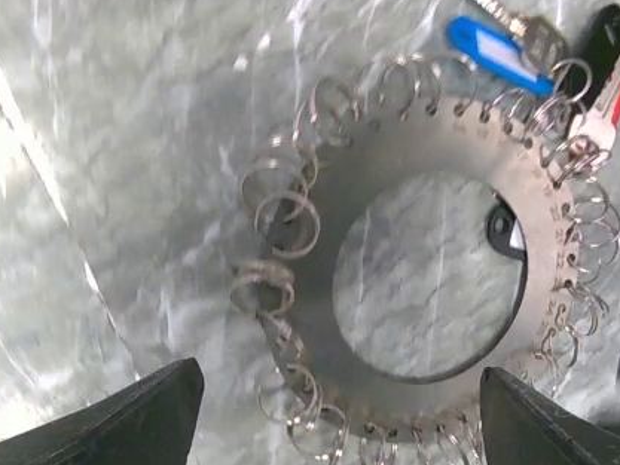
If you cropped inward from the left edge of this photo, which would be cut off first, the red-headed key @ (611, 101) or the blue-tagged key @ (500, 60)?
The blue-tagged key.
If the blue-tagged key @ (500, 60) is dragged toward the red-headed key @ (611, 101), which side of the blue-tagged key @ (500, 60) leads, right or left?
Right.
